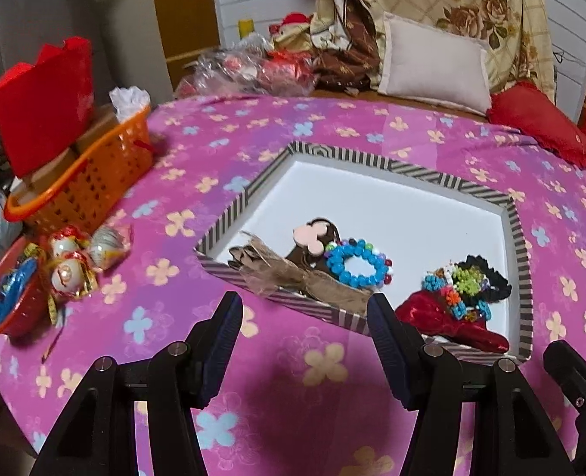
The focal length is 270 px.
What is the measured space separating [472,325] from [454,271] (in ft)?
0.201

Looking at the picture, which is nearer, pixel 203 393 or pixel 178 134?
pixel 203 393

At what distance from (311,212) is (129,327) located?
0.826 ft

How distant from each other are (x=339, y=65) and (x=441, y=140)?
1.568 feet

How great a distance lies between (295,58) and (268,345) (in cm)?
87.8

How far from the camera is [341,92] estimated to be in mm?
762

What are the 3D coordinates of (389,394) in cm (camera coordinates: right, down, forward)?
(7.6, 12.6, 17.7)

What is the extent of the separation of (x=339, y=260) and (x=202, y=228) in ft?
0.610

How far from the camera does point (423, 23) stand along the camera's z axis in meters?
0.657

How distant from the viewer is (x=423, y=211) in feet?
1.006

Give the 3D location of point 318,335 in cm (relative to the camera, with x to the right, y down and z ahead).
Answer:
(2.2, 8.5, 22.2)

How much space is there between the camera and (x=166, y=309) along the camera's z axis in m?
0.249

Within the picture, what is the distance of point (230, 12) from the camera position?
2.708ft

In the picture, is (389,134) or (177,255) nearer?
(177,255)

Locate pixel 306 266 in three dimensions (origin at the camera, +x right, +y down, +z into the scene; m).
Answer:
(0.012, 0.026, 0.239)

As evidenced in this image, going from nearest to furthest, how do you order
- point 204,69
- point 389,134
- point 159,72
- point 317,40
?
1. point 389,134
2. point 204,69
3. point 317,40
4. point 159,72

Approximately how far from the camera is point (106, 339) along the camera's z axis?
22.4 centimetres

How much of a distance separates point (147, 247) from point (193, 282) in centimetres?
10.1

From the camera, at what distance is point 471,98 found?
63.2 cm

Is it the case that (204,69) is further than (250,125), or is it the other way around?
(204,69)

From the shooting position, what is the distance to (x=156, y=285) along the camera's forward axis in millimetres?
272

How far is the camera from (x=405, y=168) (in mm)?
324

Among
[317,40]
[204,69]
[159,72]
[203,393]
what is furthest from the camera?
[159,72]
